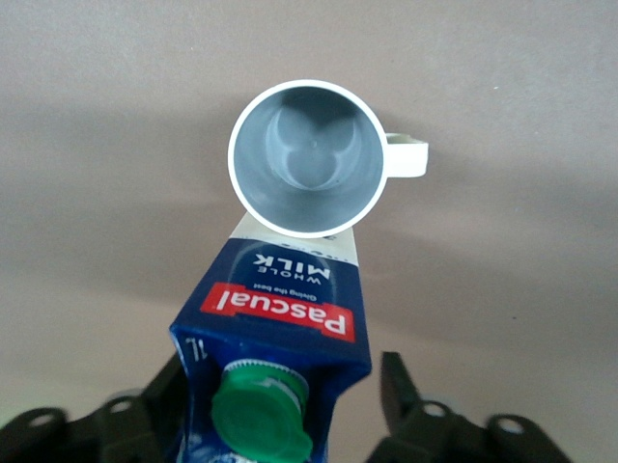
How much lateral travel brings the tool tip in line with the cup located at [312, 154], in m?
Right: 0.010 metres
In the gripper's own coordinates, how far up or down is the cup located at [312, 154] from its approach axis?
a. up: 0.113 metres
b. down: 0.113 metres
a
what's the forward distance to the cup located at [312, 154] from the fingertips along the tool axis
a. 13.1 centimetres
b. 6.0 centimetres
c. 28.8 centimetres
a
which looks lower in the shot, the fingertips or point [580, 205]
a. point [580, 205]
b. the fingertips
b
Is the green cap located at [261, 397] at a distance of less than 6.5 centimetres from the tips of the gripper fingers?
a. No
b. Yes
b
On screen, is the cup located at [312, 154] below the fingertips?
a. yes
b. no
b
